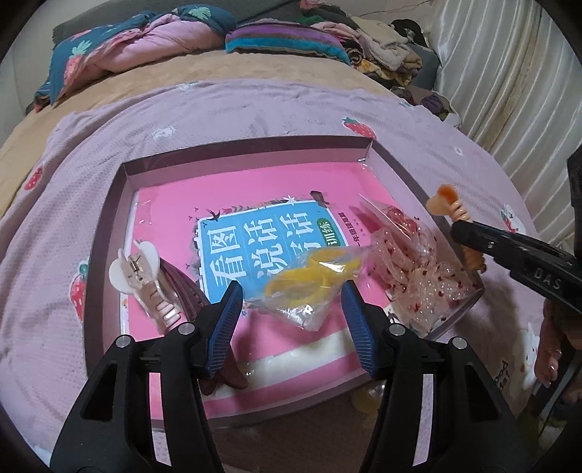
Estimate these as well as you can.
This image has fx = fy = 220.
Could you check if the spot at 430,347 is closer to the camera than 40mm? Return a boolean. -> False
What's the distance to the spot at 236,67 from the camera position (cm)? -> Somewhere near 54.2cm.
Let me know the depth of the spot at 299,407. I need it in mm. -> Maybe 89mm.
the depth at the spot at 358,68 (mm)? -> 1188mm or so.
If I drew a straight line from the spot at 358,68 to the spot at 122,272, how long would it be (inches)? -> About 65.8in.
